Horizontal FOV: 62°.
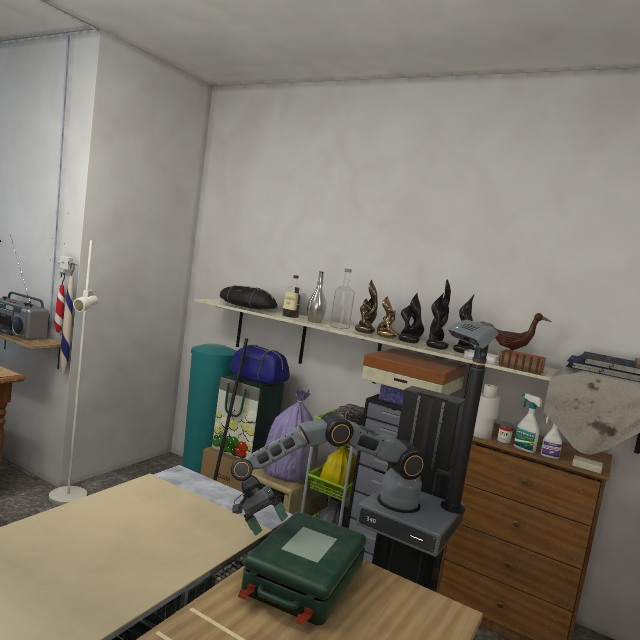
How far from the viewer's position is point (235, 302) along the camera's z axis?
357.3 centimetres

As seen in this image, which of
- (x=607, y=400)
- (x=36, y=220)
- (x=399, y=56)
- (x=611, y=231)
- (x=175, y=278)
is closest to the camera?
(x=607, y=400)

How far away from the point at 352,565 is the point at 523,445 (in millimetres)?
1284

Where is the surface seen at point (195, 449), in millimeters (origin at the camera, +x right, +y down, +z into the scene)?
(-859, 893, 3696)

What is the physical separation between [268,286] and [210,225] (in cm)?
70.6

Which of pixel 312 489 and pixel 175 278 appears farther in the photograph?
pixel 175 278

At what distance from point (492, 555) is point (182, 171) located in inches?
124.03

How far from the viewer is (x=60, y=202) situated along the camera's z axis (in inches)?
132.74

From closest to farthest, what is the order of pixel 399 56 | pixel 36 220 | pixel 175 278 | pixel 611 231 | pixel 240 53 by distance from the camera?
pixel 611 231, pixel 399 56, pixel 240 53, pixel 36 220, pixel 175 278

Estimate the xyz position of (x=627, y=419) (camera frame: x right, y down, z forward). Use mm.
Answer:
(1355, 438, 2361)

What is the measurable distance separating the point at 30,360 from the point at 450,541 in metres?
2.87

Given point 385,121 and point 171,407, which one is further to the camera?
point 171,407

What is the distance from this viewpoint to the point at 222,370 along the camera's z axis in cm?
363.4

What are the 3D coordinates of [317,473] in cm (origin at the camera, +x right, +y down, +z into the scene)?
(-1.5, 91.1, 318.0)

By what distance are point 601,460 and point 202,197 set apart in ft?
10.27

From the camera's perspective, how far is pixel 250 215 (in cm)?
383.3

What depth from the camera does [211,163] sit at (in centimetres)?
400.0

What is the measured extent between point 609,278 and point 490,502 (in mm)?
1275

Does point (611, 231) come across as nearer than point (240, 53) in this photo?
Yes

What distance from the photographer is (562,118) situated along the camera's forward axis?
2.80 meters

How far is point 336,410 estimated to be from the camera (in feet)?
10.66

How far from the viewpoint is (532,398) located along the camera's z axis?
2567 millimetres

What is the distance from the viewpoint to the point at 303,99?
3.58 meters
